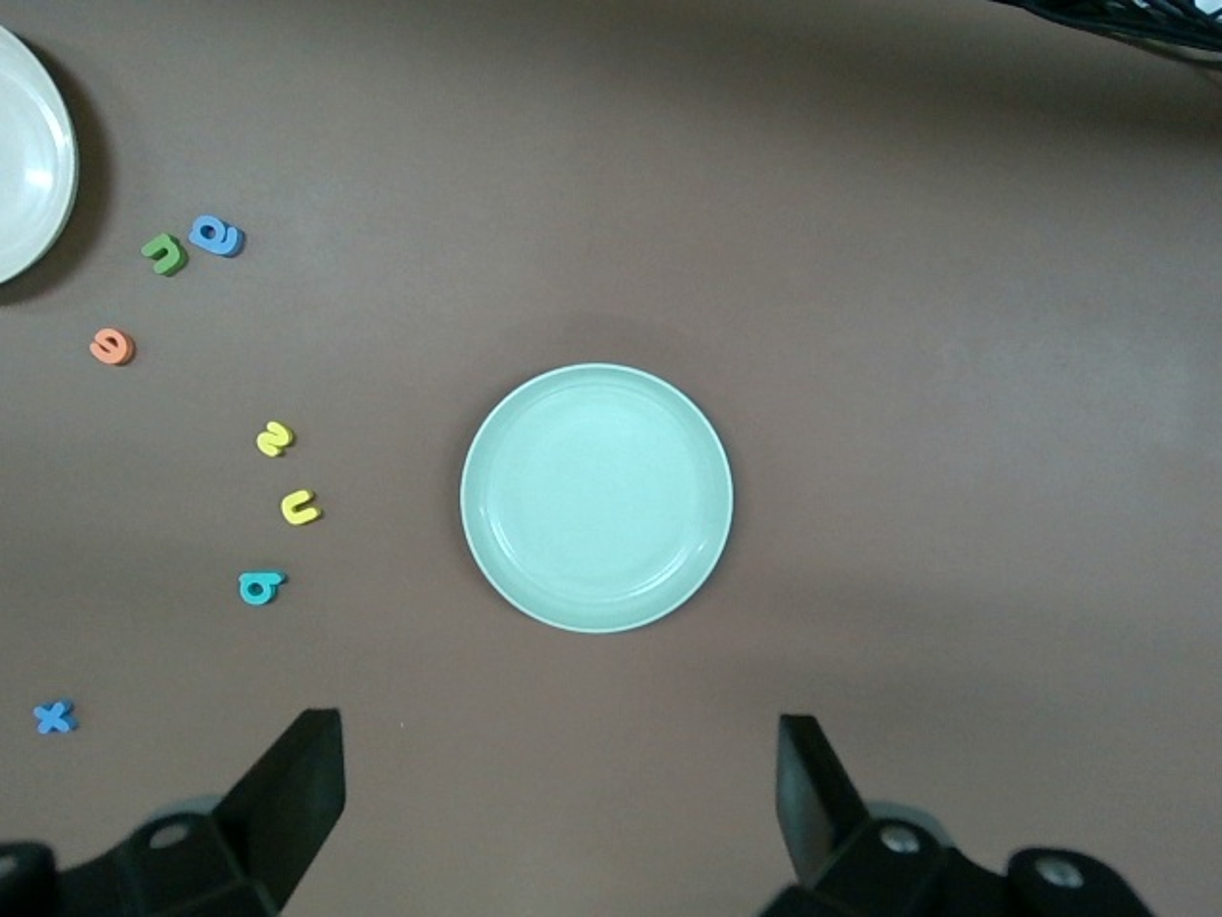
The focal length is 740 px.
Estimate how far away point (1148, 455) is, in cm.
56.2
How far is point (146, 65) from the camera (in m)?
0.531
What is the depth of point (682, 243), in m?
0.545
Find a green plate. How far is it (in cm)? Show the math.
Position in the image: (596, 476)
Edge pixels: (461, 498), (732, 498)
Size in pixels = 732 - 461 = 271 px
True size ~ 19.8 cm
Depth = focal length * true size / size in pixels = 740 * 19.8 / 271 = 54.1 cm
